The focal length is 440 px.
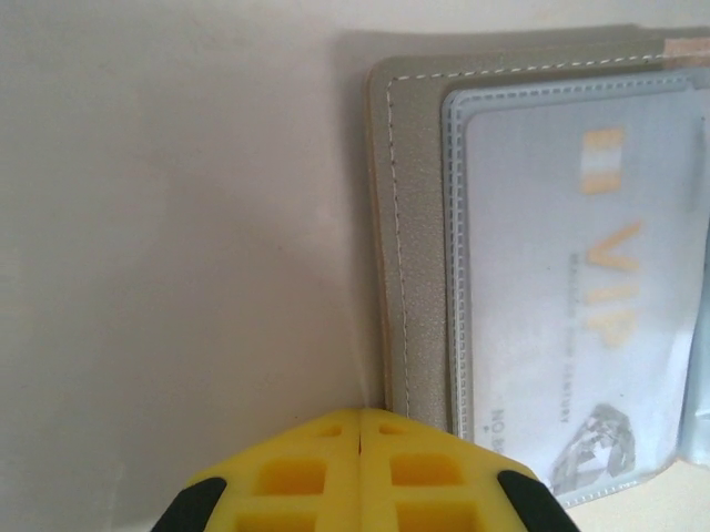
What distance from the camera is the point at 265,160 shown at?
0.221 ft

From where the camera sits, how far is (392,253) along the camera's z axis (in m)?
0.073

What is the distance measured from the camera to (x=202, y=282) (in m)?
0.071

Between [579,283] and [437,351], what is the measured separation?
31 mm

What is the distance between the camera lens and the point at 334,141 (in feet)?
0.227

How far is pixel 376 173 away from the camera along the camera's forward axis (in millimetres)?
69

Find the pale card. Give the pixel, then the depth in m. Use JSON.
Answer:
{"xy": [577, 300], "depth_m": 0.085}

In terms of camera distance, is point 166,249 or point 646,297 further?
point 646,297

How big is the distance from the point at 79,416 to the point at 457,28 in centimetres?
8.8

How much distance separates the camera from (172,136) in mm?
64

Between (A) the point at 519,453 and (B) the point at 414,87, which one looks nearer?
(B) the point at 414,87

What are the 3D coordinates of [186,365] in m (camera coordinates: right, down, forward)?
(-0.029, 0.017, 0.074)

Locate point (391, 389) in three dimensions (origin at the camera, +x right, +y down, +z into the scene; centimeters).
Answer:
(0.7, 2.3, 8.2)

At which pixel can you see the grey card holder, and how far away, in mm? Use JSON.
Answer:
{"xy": [416, 222], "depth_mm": 72}

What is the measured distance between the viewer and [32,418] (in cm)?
7.0

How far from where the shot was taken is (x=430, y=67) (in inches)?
2.63
